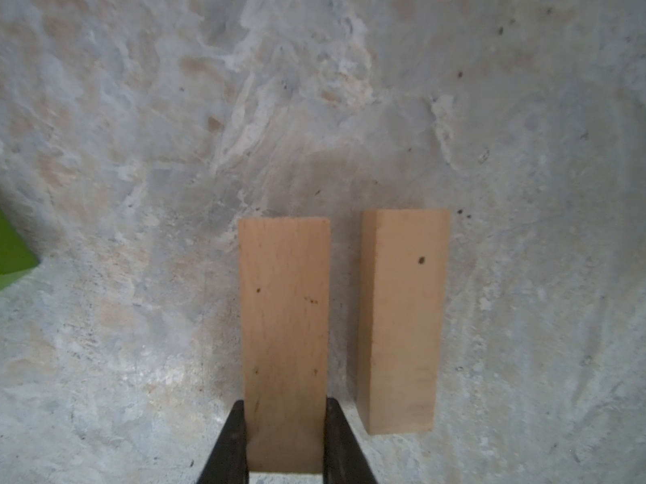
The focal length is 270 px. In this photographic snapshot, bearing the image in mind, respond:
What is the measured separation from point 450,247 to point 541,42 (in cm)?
7.0

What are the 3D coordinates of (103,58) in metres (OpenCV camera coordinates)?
(-0.069, -0.054, 0.081)

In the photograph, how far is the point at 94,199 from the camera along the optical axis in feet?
0.274

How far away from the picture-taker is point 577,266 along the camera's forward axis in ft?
0.401

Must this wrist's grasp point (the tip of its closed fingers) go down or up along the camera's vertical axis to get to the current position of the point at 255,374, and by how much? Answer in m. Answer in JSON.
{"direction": "up", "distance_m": 0.020}

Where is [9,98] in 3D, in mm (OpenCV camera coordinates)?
(-99, -43, 76)

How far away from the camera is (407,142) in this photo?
103 mm

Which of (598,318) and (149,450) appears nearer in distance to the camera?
(149,450)

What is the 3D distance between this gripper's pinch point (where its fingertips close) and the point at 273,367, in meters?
0.027

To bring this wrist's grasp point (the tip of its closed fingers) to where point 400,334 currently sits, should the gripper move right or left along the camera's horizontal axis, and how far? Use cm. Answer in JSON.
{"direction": "right", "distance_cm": 3.9}

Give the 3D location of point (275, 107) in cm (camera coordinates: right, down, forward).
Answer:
(-1.7, -4.2, 9.3)

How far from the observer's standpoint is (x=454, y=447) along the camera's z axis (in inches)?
4.81

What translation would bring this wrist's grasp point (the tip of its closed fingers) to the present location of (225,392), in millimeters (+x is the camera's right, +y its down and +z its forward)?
(-25, -1, 10)

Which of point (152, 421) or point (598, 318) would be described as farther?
point (598, 318)

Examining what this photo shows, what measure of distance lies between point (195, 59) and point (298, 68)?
0.033m

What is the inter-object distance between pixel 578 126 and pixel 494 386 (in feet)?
0.323

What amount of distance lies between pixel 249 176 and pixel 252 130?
0.014 metres

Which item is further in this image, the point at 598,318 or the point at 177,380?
the point at 598,318

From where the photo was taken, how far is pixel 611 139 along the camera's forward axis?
0.387 ft

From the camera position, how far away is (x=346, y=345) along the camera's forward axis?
0.107 metres

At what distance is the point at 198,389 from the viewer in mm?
97

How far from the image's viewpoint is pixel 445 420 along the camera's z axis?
120 millimetres

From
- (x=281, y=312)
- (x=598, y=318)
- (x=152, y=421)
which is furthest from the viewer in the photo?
(x=598, y=318)

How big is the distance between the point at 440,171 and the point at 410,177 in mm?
11

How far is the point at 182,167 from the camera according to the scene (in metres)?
0.088

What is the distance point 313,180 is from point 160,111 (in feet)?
0.180

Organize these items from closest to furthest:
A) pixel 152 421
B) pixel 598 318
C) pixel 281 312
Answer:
pixel 281 312
pixel 152 421
pixel 598 318
